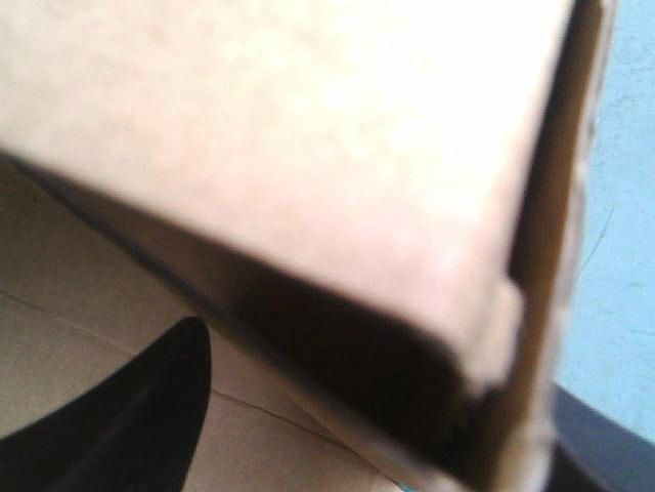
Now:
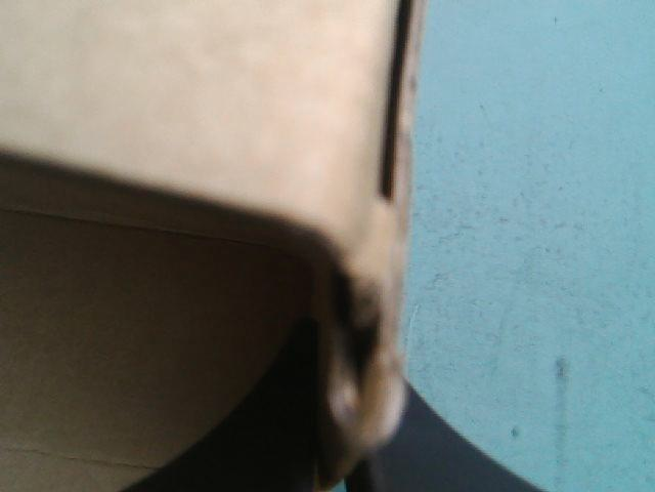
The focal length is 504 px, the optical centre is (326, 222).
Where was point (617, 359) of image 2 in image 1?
out of view
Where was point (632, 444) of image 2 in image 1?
out of view
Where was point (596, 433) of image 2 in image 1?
out of view
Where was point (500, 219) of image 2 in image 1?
out of view
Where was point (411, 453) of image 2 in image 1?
on the gripper
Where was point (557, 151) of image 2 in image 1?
out of view
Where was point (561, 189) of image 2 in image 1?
out of view
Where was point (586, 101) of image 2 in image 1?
out of view
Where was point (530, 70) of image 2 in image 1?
out of view
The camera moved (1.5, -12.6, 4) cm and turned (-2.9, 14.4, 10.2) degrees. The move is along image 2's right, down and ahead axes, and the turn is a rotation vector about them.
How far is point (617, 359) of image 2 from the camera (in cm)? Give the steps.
Match in image 1: out of view, so can't triangulate
Depth by eye ≈ 24.3 cm
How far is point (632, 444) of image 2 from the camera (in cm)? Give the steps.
Match in image 1: out of view, so can't triangulate
Depth by eye ≈ 22.8 cm
